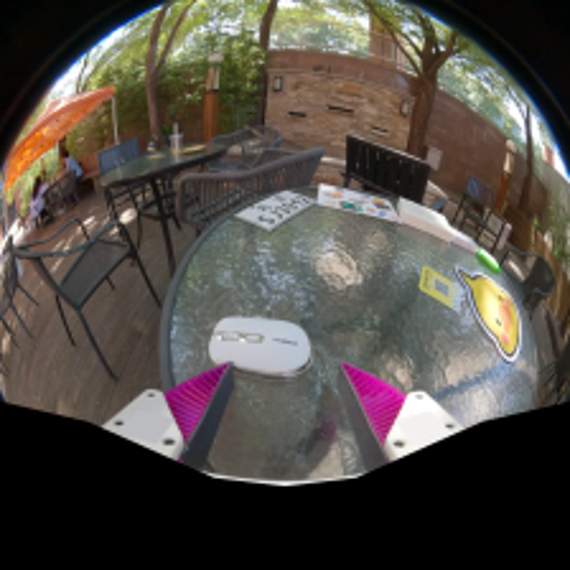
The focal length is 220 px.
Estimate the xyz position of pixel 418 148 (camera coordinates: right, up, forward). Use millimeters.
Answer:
(2413, 2453, 2898)

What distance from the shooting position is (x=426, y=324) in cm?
25.9

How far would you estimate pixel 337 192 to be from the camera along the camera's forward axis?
0.56 meters

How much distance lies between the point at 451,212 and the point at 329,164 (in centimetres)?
226.8

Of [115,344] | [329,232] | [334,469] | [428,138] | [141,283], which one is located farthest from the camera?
[428,138]

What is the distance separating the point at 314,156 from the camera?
2.403 ft

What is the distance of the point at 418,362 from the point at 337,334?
109mm

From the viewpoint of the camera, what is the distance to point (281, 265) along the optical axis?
12.56 inches

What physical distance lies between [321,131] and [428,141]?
2155 millimetres

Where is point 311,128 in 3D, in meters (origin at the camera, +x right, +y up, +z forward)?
(0.463, 2.741, 3.197)

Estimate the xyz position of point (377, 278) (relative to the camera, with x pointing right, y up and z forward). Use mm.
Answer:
(140, 9, 318)

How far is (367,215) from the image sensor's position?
47.2cm

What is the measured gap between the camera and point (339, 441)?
15.6 cm

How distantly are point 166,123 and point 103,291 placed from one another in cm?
368.3

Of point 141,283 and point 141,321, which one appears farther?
point 141,283

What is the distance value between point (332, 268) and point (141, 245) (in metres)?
1.78

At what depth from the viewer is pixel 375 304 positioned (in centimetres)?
28.0

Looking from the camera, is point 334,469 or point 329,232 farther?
point 329,232

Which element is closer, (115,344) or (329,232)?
(329,232)

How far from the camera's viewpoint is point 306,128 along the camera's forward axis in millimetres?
3208

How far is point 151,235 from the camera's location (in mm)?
1657

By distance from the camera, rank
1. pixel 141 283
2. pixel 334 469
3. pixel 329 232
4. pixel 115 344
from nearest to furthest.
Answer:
pixel 334 469
pixel 329 232
pixel 115 344
pixel 141 283

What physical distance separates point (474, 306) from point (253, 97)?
392.4cm
